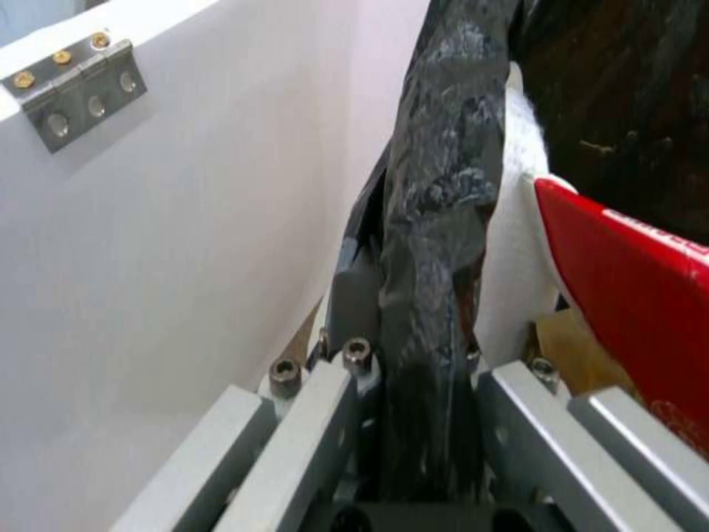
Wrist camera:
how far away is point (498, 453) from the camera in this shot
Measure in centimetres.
8.8 centimetres
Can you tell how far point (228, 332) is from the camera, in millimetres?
331 millimetres
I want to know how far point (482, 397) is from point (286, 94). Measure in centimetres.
20.6 centimetres
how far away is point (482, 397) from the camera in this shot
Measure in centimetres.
9.3 centimetres
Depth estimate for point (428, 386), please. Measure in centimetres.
8.9 centimetres
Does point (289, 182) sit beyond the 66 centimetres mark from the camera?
no
